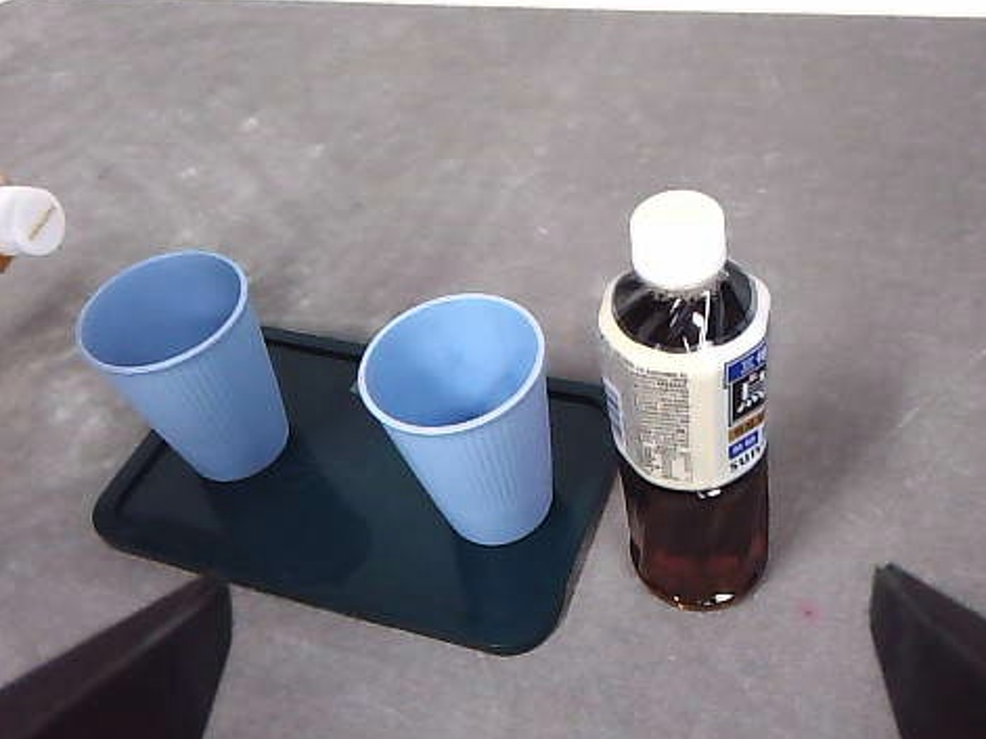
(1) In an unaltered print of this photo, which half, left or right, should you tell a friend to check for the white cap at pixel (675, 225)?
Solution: right
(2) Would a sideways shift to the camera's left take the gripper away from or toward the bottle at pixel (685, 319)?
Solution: away from
